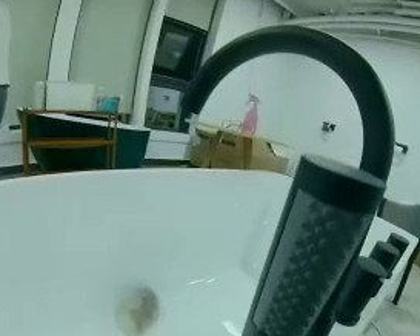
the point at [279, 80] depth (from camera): 3.8 metres
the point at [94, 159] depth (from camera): 2.1 metres
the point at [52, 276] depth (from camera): 0.6 metres
